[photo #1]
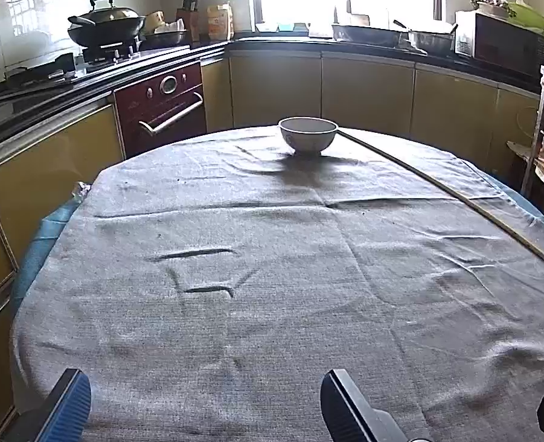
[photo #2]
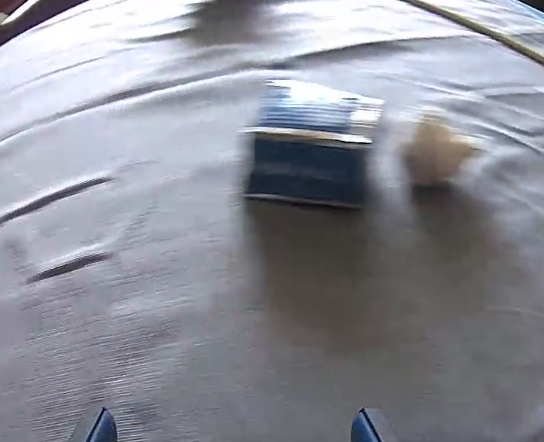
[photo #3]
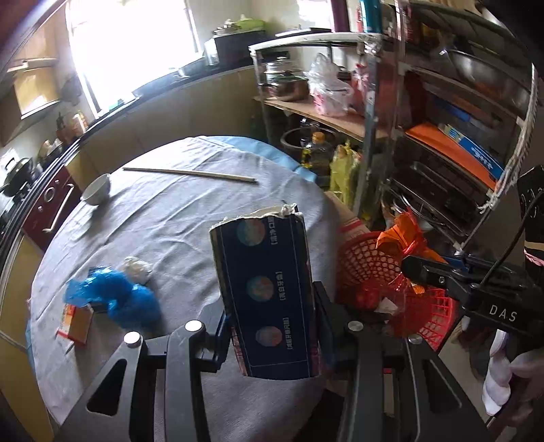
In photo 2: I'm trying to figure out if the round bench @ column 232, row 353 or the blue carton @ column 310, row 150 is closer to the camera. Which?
The round bench.
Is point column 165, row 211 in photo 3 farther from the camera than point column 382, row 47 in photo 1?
No.
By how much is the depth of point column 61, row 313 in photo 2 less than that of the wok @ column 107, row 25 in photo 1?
866 mm.
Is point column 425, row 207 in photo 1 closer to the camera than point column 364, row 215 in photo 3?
Yes.
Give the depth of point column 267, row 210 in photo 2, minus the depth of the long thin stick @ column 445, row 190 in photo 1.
-359 mm.
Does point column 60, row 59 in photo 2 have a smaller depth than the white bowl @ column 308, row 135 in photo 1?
Yes.
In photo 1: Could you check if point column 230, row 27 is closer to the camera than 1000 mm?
No.
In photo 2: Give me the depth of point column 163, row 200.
Around 280 mm.
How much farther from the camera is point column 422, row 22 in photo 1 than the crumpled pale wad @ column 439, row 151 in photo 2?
1491 mm.
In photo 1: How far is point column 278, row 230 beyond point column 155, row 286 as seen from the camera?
Around 100 mm.
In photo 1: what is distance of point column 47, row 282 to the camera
Around 379 mm.
